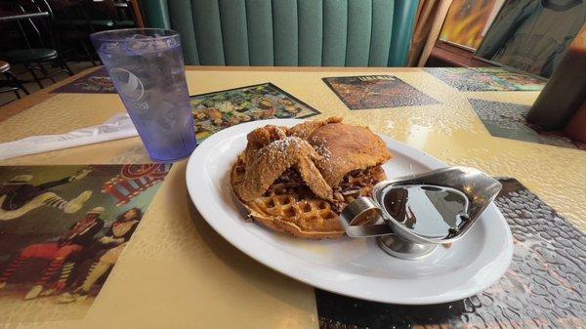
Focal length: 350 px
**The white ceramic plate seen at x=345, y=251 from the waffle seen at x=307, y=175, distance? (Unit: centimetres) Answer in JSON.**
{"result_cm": 8.6}

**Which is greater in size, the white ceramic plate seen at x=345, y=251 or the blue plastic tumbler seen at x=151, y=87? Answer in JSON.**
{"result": "white ceramic plate"}

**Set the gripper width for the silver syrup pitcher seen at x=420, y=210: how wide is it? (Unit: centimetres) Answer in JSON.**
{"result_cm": 7.3}

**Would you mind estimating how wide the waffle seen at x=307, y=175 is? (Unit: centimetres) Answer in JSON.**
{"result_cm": 16.9}

